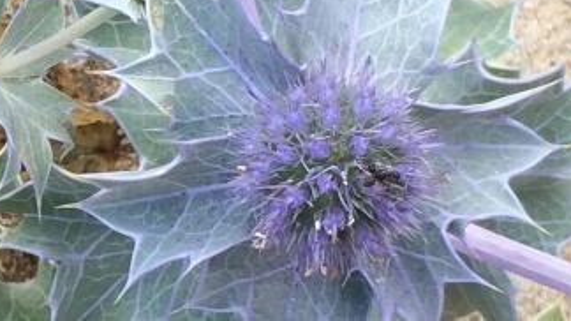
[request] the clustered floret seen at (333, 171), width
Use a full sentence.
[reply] From the image, the width of the clustered floret seen at (333, 171) is estimated at 24 mm.
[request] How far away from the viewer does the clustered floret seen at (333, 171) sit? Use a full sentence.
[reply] The clustered floret seen at (333, 171) lies at roughly 214 mm from the camera.
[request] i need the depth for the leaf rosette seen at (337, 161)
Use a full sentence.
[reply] The camera is separated from the leaf rosette seen at (337, 161) by 215 mm.
